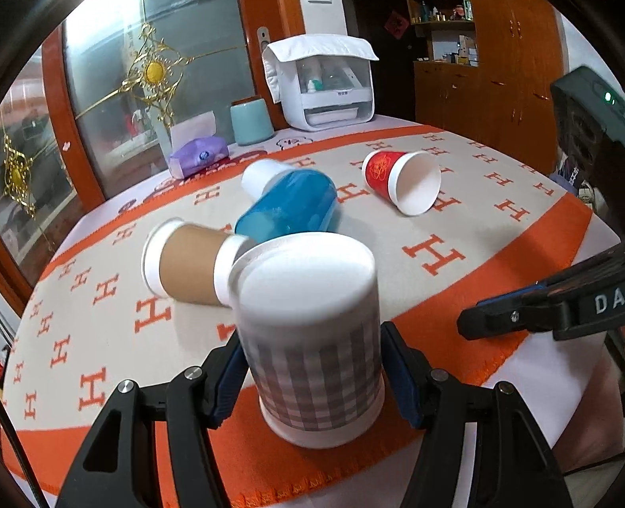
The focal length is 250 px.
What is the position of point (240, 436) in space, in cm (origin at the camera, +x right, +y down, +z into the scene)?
(-4.3, 10.8, 11.1)

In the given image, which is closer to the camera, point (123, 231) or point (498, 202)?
point (498, 202)

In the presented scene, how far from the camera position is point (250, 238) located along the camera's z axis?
7.02 inches

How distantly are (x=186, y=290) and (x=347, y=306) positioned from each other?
0.142 meters

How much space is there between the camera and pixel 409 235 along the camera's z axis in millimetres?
231

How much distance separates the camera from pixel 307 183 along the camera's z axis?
224mm

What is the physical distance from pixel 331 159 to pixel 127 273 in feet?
1.233

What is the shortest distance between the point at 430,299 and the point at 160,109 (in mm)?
834

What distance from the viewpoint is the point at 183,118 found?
2.006 ft

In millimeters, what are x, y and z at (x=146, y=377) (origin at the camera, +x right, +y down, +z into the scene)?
(-133, 96, 143)

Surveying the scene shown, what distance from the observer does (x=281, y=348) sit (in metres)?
0.073

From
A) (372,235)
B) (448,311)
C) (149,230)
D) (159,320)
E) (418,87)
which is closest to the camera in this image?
(448,311)

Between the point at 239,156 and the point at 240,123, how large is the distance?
121mm

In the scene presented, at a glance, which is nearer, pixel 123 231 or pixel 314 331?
pixel 314 331

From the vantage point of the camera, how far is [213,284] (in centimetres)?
15.9

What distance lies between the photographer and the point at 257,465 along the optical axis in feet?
0.315

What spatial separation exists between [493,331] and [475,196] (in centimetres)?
25.1

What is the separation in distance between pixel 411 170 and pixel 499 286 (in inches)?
6.01

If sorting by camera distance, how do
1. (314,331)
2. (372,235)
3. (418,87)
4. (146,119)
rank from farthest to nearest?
1. (418,87)
2. (146,119)
3. (372,235)
4. (314,331)

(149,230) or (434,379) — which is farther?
(149,230)

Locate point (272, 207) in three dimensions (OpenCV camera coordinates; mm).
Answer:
(-30, -35, 182)

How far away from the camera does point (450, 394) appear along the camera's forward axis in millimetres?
62

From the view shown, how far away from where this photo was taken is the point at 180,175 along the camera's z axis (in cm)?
49.2
